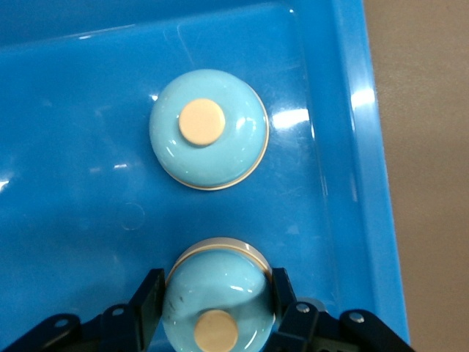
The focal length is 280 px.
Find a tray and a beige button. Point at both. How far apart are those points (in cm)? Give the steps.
Tray: at (95, 215), depth: about 16.8 cm
Beige button: at (201, 117), depth: about 12.4 cm
Gap in the image plane: about 8.4 cm
Depth gap = 16.8 - 12.4 = 4.4 cm
Total distance = sqrt(gap in the image plane^2 + depth gap^2) = sqrt(8.4^2 + 4.4^2) = 9.5 cm
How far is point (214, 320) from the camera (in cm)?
12.7
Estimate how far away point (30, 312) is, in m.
0.171
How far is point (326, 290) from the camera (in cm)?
16.6
